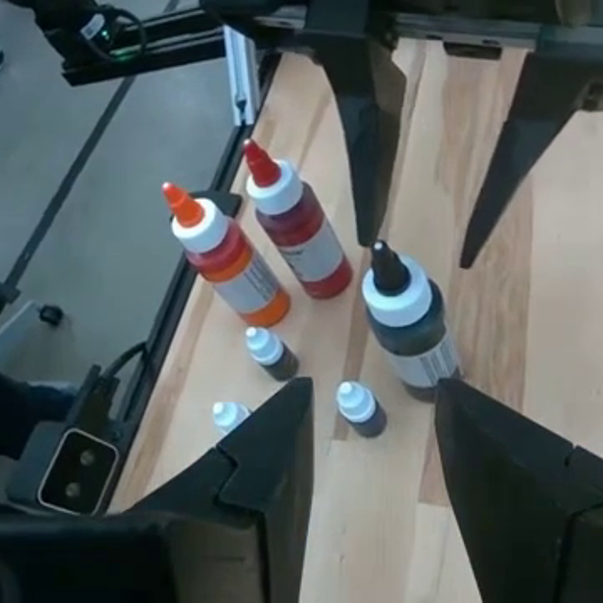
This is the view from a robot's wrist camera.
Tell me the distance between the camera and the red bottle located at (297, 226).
29.7 cm.

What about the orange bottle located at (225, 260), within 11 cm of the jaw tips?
No.

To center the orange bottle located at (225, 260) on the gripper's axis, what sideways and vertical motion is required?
Left 6.5 cm; down 2.7 cm.

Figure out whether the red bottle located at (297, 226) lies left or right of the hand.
Left.

